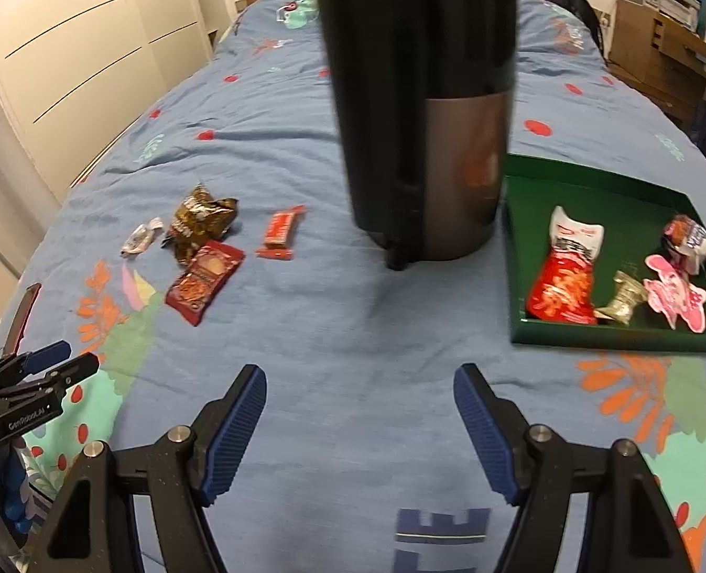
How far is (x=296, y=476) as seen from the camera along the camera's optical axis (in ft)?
0.62

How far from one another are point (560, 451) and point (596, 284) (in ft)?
0.81

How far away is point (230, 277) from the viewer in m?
0.30

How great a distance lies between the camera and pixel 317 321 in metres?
0.26

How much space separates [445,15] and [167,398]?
0.34 meters

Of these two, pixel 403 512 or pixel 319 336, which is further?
pixel 319 336

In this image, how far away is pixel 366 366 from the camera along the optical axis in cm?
22.8

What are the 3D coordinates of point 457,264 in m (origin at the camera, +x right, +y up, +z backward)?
(0.092, 0.019, -0.273)

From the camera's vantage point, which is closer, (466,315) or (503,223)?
(466,315)

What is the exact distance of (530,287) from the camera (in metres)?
0.24

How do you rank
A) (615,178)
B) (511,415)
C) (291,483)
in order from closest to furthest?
(511,415), (291,483), (615,178)

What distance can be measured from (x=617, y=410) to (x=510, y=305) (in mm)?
127

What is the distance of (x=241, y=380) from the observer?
10.2 cm

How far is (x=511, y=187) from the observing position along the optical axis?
320 millimetres

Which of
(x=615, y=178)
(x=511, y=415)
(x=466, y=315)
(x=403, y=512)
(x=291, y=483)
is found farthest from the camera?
(x=615, y=178)

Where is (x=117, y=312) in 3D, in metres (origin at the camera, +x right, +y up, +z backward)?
(-0.270, -0.031, -0.298)

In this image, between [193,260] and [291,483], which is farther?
[193,260]

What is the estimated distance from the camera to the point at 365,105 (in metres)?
0.13

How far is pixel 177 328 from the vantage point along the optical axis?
27.5 cm

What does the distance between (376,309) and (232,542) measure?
0.21m

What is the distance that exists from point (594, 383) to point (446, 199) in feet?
0.60

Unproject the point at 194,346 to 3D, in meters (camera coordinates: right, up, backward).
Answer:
(-0.142, -0.054, -0.261)

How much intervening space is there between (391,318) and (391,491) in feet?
0.42
